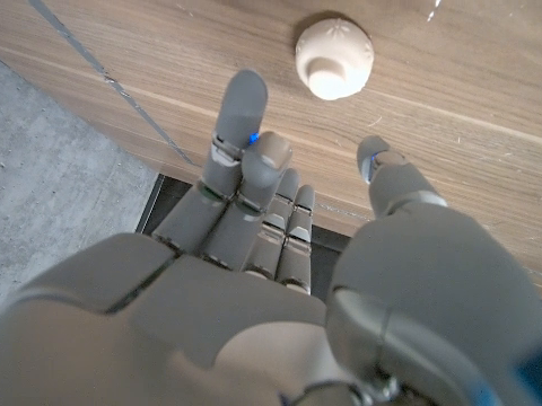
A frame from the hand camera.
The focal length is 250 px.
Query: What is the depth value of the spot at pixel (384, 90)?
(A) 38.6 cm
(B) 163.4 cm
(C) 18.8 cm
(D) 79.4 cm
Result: (C)
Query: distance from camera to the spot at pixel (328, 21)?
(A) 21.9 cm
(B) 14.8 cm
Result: (B)
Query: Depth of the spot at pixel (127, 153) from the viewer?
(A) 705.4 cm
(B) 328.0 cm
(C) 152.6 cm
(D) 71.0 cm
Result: (D)
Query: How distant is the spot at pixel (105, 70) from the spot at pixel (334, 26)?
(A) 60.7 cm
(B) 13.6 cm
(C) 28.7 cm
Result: (C)
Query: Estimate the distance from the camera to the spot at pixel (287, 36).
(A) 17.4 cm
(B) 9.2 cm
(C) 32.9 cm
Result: (A)
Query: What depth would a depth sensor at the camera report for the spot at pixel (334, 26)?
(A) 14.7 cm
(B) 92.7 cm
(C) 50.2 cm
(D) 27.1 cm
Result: (A)
